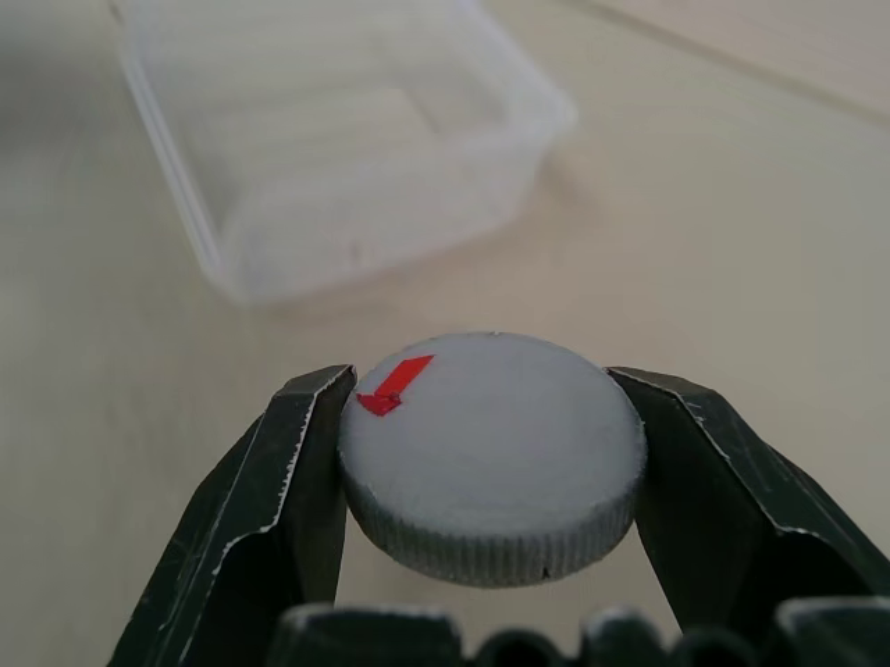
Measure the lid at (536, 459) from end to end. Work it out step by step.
Physical size ≈ 4.4 cm
Edges: (340, 459), (645, 459)
Size in pixels = 645 − 340 = 305 px
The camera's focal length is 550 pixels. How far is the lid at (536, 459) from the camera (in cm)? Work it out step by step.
Depth = focal length × physical size / size in pixels = 550 × 4.4 / 305 = 7.9 cm
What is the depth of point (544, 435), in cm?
8.0
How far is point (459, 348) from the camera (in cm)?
9.7
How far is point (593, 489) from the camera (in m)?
0.073
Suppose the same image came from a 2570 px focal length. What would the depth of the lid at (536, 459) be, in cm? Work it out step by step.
Depth = focal length × physical size / size in pixels = 2570 × 4.4 / 305 = 37.1 cm
